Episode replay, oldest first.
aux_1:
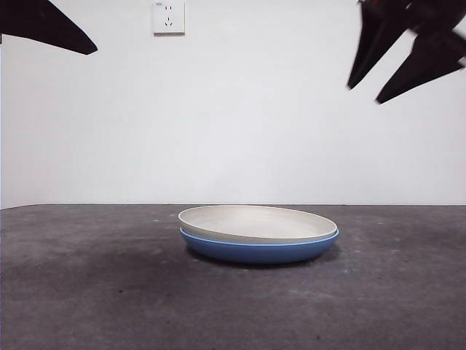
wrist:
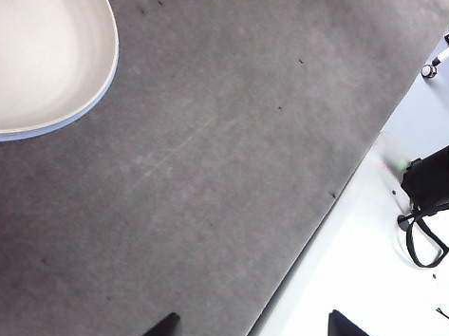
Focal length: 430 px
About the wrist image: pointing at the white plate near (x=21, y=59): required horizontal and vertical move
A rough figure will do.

Approximately 160 mm left and 71 mm up.

